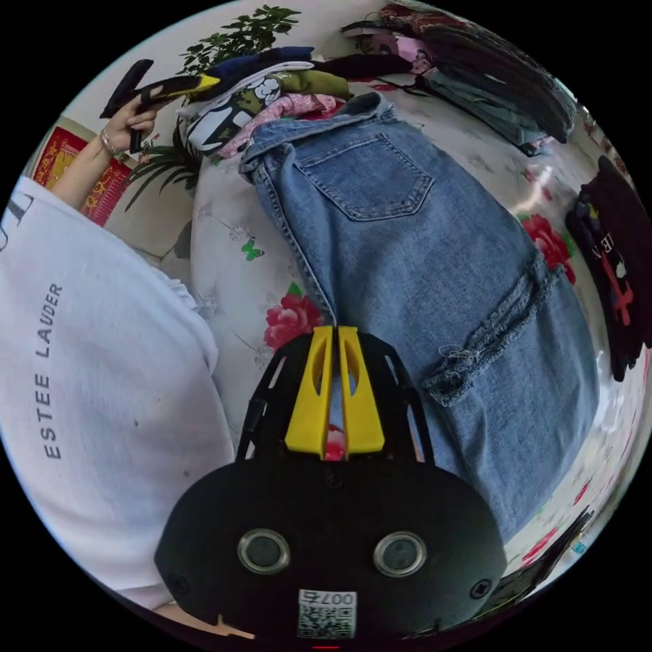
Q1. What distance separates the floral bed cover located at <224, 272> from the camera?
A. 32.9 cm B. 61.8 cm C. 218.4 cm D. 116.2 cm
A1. A.

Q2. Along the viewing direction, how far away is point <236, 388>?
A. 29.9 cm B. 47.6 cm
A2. A.

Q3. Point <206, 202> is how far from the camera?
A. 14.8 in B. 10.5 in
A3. A.

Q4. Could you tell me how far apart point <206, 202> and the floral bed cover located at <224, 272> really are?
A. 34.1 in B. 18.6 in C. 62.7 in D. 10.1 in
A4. D.

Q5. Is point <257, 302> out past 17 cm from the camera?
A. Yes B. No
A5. A.

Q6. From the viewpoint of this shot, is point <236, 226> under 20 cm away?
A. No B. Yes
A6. A.

